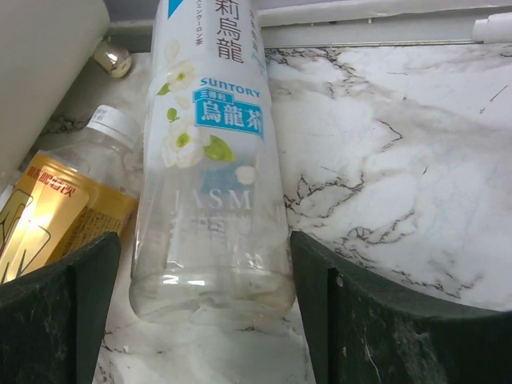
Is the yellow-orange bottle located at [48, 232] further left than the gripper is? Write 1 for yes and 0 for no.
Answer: 1
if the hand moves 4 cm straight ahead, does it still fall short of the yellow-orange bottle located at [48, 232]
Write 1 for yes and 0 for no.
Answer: 0
